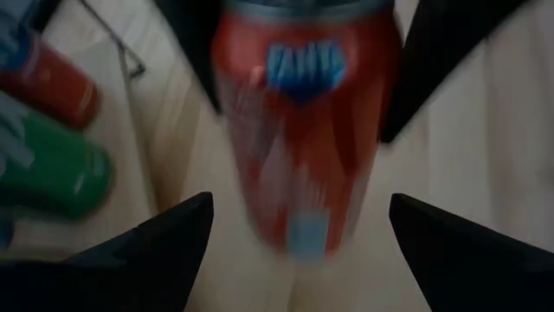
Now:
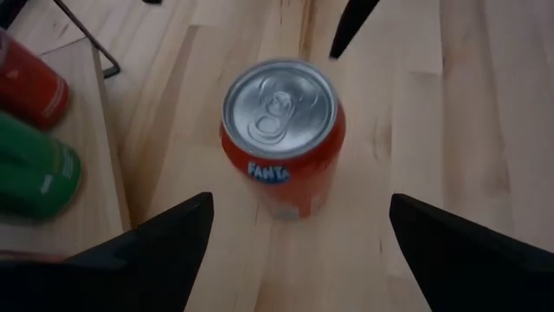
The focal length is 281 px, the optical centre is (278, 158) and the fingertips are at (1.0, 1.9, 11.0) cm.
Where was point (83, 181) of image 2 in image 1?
[113, 180]
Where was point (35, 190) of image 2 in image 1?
[69, 188]
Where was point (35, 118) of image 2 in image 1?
[66, 119]
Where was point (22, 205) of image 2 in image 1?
[55, 204]
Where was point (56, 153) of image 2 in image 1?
[87, 153]
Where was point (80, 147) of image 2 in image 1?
[109, 147]
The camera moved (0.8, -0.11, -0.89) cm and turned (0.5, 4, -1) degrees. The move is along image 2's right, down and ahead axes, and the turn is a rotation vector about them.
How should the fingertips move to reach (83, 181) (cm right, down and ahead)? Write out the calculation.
Match in image 1: (113, 180)
Lens distortion: small
With the camera's turn undone = (113, 180) rotated by (-0.5, -4, 1) degrees = (85, 180)
Disparity in x = 85 − 83 = 2 px, too small to triangulate
Depth ≈ 21.6 cm
Right of the camera ≈ -15.2 cm
Down from the camera ≈ 1.8 cm
Offset = (right, down, depth) − fingertips = (-15.2, 1.8, 21.6) − (1.0, 1.9, 11.0) = (-16.2, -0.1, 10.6) cm
Between the fingers? no
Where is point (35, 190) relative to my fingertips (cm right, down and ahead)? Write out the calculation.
Match in image 1: (69, 188)
Lens distortion: small
With the camera's turn undone = (69, 188) rotated by (-0.5, -4, 1) degrees = (36, 188)
Disparity in y = 188 − 190 = -2 px, too small to triangulate
Depth ≈ 18.0 cm
Right of the camera ≈ -15.8 cm
Down from the camera ≈ 2.1 cm
Offset = (right, down, depth) − fingertips = (-15.8, 2.1, 18.0) − (1.0, 1.9, 11.0) = (-16.8, 0.2, 7.0) cm
Between the fingers? no
